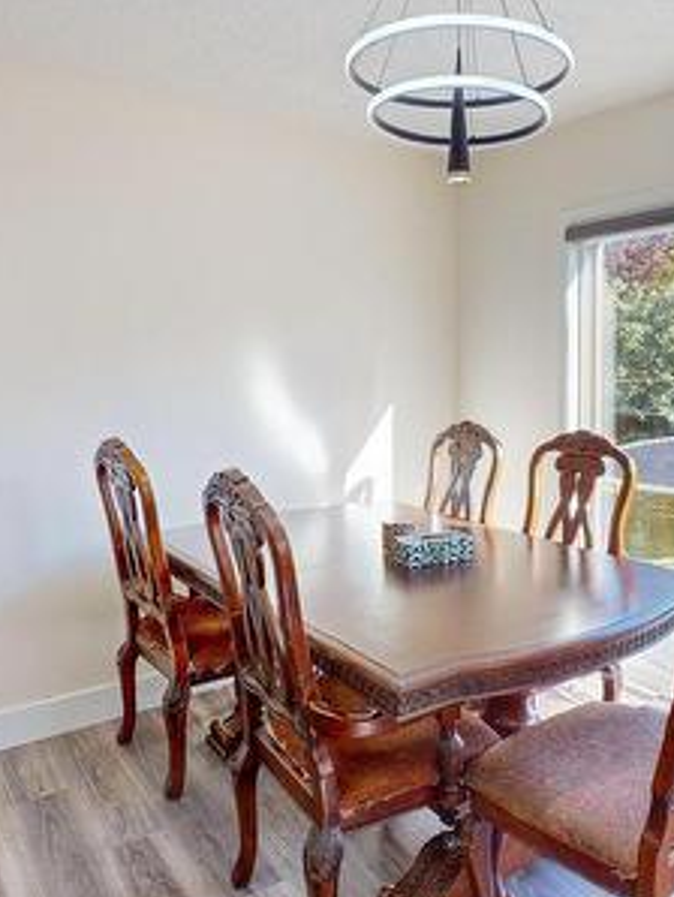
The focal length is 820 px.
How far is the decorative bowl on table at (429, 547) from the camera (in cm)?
228.1
